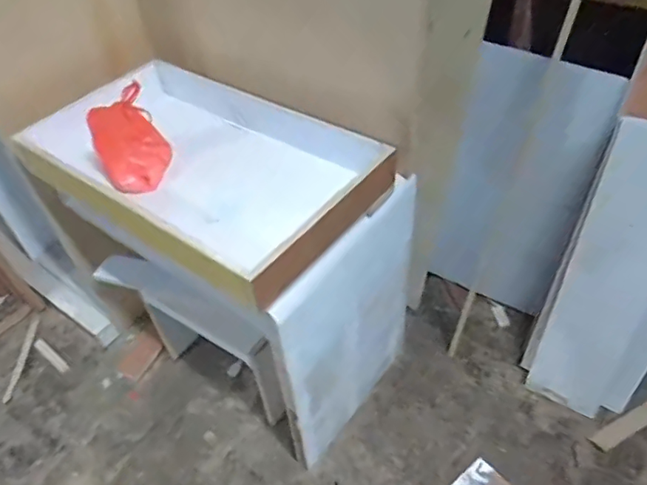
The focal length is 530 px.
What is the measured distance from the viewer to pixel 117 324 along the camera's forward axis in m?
1.78

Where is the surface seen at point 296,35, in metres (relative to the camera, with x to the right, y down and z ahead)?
(-0.065, -0.487, 1.274)

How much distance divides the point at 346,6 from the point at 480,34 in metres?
0.42

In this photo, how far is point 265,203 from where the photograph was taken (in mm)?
1645

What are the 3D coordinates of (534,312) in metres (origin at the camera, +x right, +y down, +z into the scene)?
(0.700, 0.233, 1.774)

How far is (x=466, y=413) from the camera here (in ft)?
5.13

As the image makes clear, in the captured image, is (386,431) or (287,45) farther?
(386,431)

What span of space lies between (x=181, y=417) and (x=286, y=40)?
1113 mm

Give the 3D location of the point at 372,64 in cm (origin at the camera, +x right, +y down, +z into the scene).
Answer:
(10.9, -39.7, 121.3)

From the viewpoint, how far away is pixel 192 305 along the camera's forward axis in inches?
53.99

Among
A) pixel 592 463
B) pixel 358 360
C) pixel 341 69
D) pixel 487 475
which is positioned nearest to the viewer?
pixel 487 475

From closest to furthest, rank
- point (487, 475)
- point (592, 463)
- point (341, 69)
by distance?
point (487, 475) < point (341, 69) < point (592, 463)

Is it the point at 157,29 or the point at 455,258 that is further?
the point at 455,258

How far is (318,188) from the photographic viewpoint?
1555mm

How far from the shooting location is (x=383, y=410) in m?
1.54

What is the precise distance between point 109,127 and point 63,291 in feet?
3.16

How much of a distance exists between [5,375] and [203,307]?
31.83 inches

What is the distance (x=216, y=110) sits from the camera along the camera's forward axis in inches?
53.14

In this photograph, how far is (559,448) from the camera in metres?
1.48

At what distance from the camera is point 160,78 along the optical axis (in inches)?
56.13

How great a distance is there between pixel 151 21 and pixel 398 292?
103.1 centimetres

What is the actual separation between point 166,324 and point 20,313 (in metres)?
0.59

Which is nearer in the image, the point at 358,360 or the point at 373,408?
the point at 373,408
